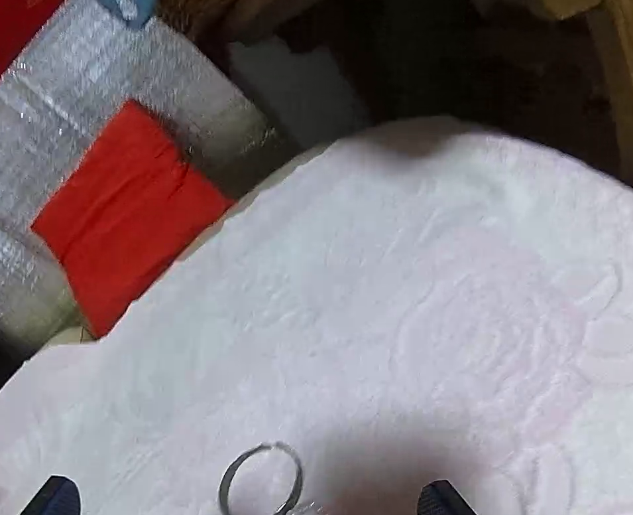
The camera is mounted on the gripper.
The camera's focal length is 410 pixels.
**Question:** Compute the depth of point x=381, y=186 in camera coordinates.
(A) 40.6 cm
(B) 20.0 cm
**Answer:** A

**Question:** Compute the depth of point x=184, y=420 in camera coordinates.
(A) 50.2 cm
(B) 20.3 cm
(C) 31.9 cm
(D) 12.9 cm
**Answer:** C

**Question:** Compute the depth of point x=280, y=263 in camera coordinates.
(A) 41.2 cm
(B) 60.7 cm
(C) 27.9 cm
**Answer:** A

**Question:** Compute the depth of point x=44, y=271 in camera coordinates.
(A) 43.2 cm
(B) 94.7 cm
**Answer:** B

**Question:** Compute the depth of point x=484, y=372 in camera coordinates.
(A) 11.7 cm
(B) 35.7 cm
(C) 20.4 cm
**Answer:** C

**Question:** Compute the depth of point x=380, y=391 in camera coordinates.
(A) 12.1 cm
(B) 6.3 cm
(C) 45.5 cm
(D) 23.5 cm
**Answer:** D

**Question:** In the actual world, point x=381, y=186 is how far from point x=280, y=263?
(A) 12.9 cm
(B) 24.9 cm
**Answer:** A

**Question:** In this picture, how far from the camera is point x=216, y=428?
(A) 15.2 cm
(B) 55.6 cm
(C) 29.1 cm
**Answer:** C

